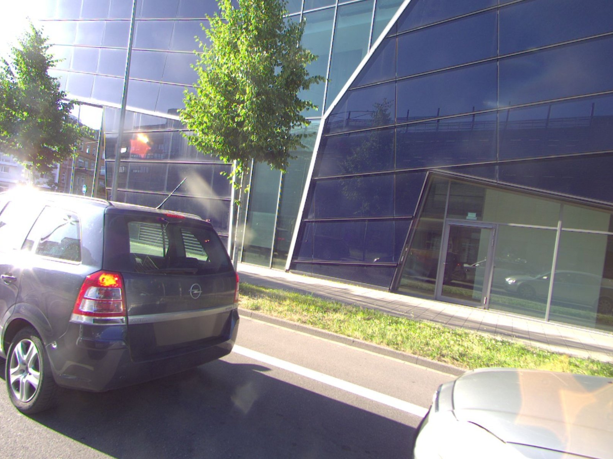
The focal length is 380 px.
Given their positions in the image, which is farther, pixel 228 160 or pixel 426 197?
pixel 426 197

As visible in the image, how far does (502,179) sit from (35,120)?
563 inches

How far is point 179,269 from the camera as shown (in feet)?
9.61

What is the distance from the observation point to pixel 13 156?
12421 mm

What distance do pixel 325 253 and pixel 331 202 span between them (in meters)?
1.64

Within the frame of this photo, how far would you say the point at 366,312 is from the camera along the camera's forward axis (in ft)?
26.4

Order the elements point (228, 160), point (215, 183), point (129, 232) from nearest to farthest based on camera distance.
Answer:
1. point (129, 232)
2. point (228, 160)
3. point (215, 183)

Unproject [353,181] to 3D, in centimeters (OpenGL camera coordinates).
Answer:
(149, 147, -1216)

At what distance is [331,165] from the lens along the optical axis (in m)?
12.6

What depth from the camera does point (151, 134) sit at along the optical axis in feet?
55.7

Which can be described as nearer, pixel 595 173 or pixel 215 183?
pixel 595 173

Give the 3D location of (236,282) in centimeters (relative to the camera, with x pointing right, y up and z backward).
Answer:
(-68, -51, -367)

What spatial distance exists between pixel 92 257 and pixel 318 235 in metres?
10.2

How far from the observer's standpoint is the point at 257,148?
753cm

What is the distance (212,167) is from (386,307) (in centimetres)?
933

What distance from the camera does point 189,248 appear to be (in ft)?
10.3

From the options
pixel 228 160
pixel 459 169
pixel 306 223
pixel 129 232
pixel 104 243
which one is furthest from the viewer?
pixel 306 223

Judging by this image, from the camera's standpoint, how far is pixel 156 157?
1670 cm

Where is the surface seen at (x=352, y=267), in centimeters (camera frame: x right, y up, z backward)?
(144, -115, -1196)

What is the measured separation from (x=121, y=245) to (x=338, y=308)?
20.0 ft

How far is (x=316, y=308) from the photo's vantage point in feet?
25.9

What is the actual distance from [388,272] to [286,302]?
4.55m

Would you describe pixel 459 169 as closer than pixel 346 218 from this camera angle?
Yes
